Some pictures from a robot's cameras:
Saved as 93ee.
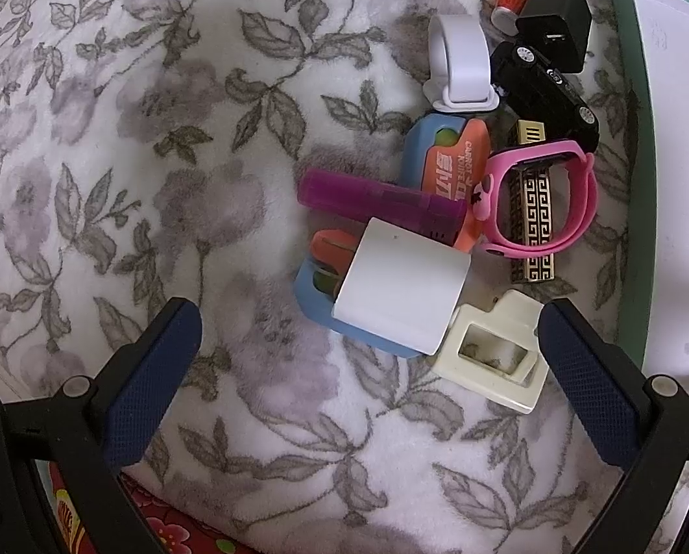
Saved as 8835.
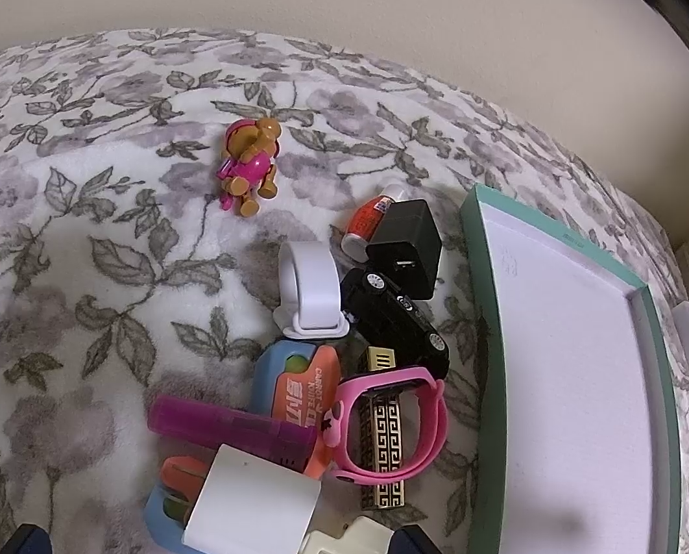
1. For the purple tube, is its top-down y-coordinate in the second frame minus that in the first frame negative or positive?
positive
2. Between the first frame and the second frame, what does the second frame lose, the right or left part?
left
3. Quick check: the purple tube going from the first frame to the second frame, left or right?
left
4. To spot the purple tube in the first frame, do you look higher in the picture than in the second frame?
yes
